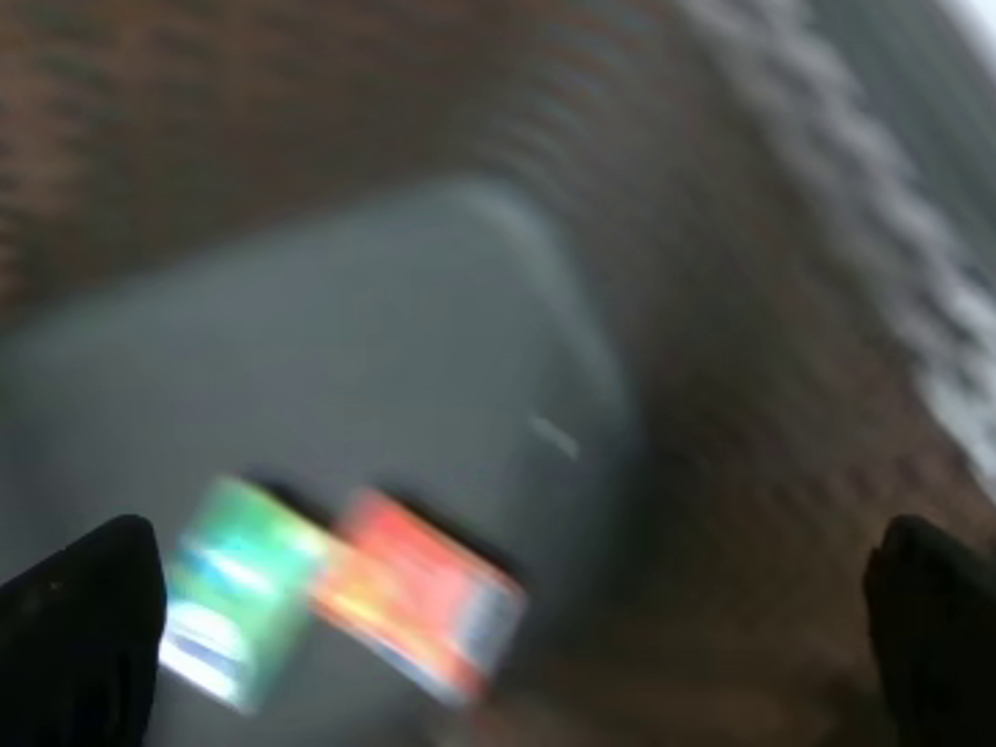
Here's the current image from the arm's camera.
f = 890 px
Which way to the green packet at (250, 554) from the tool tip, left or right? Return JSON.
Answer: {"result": "left"}
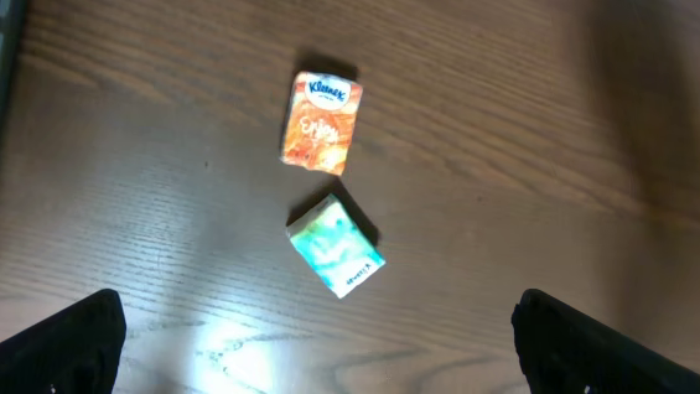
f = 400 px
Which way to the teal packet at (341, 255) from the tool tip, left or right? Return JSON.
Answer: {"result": "right"}
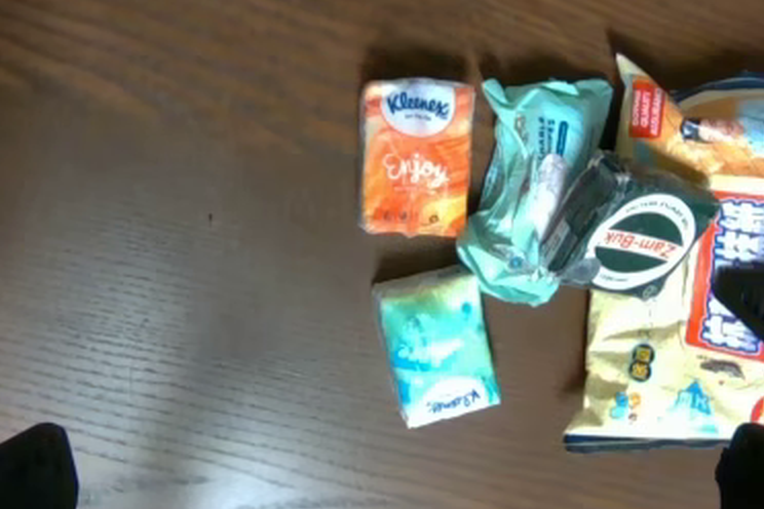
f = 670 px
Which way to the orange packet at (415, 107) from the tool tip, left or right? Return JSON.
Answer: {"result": "right"}
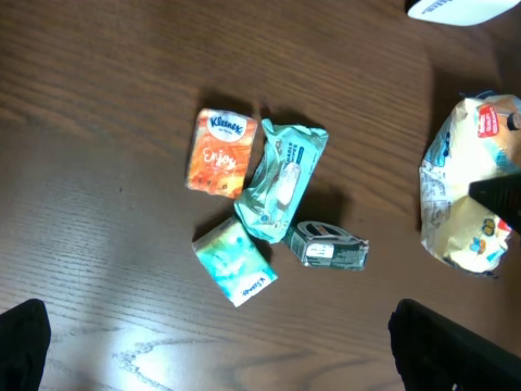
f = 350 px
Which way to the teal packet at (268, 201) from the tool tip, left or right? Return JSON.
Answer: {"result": "right"}
